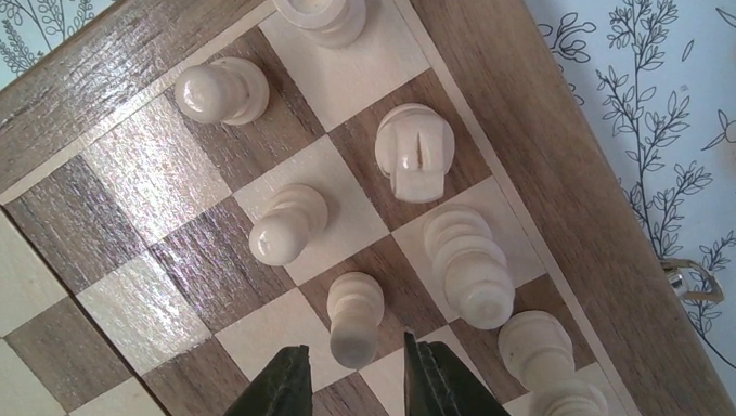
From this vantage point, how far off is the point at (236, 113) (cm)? 10 cm
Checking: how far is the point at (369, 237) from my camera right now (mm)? 123 mm
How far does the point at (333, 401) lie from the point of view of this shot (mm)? 137 mm
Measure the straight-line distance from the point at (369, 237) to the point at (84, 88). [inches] 3 in
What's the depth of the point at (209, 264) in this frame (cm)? 13 cm
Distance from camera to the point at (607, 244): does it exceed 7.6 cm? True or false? true
